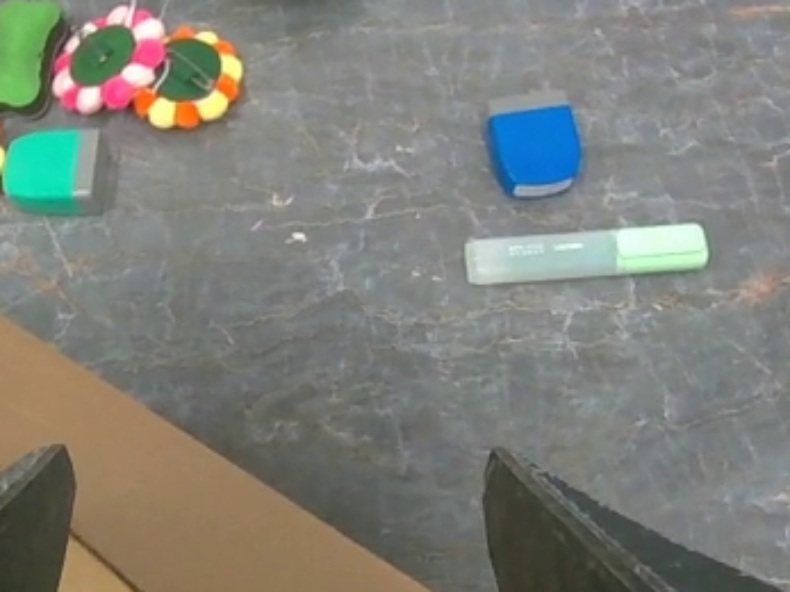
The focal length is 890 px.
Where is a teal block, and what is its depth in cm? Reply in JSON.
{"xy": [55, 171], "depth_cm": 47.1}
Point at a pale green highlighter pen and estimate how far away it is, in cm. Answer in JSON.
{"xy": [643, 251], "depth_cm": 43.2}
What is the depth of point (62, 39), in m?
0.52
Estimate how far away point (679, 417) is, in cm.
41.9
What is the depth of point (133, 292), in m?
0.47
